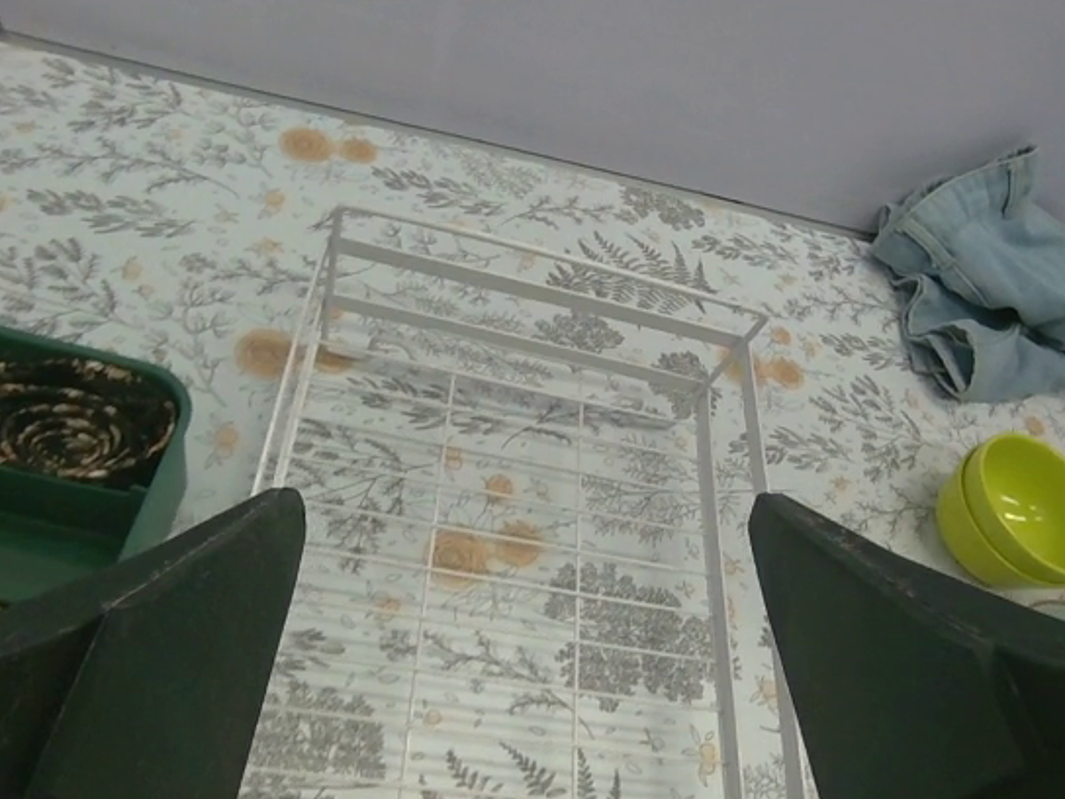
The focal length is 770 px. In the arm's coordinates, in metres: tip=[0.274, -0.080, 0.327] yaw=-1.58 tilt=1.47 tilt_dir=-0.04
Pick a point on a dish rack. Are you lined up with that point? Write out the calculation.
Dish rack: at (506, 641)
Where the gripper would land if lowered vertically: (347, 767)
Gap right in the image ~ 0.080 m
Gap up in the image ~ 0.073 m
Image right, in the arm's axes = (cos(yaw), sin(yaw)) = (cos(-1.58), sin(-1.58)) = (-0.009, -1.000)
Image up, in the arm's axes = (-sin(yaw), cos(yaw)) = (1.000, -0.009)
Move = gap right * image right + gap up * image up = 0.080 * (-0.009, -1.000) + 0.073 * (1.000, -0.009) = (0.072, -0.081) m
Goal = tip + move = (0.274, -0.080) + (0.072, -0.081) = (0.346, -0.161) m
Length of the move = sqrt(0.072**2 + (-0.081)**2) = 0.108 m
Lined up (within 0.02 m)? 0.108 >= 0.02, so no
